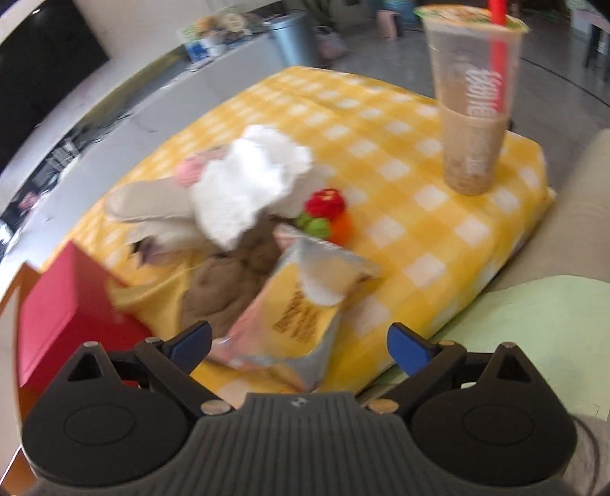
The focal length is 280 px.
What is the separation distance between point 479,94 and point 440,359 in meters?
0.17

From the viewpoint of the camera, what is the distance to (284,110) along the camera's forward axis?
0.41 m

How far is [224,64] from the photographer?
1295 mm

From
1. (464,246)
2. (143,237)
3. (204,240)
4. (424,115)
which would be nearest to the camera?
(464,246)

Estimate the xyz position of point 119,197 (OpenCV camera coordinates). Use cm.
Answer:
(-19.6, -6.6, 26.0)

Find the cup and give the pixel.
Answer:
(472,114)

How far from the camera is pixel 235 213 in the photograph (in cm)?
22.9

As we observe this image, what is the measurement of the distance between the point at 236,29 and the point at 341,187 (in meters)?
1.69

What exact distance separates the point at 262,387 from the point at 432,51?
0.28 metres

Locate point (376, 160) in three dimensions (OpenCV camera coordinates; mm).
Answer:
(83, -106, 291)

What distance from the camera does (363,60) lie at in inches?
52.70

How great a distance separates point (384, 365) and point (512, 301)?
133 millimetres

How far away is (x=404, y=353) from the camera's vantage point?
0.356ft

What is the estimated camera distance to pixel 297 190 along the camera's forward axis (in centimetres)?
23.3

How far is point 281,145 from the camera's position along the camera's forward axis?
240mm

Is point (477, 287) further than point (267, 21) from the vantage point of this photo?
No

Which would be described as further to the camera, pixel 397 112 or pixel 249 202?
pixel 397 112

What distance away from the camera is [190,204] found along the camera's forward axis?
283 millimetres
